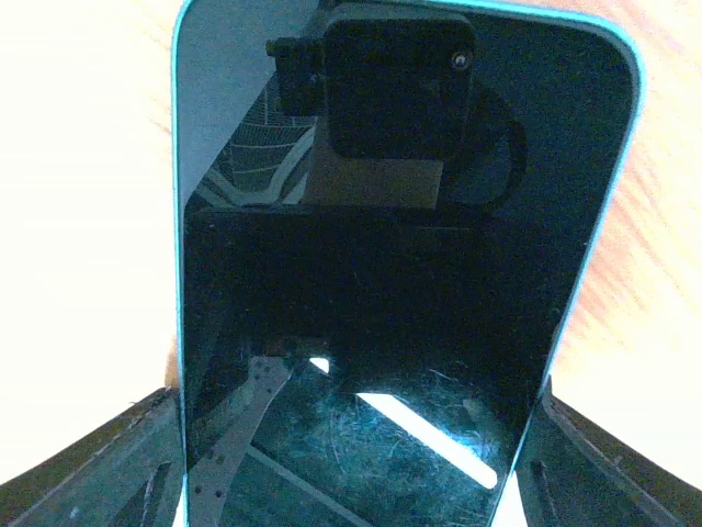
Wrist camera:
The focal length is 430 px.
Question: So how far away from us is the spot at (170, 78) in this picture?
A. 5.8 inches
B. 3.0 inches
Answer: B

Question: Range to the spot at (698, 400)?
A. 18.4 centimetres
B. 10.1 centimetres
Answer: B

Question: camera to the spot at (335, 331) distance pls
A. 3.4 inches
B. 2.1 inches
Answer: A

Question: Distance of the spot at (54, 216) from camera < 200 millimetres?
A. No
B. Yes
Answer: B

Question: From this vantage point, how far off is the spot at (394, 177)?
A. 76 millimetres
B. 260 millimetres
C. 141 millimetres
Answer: A

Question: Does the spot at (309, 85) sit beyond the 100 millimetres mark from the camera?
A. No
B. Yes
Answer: A

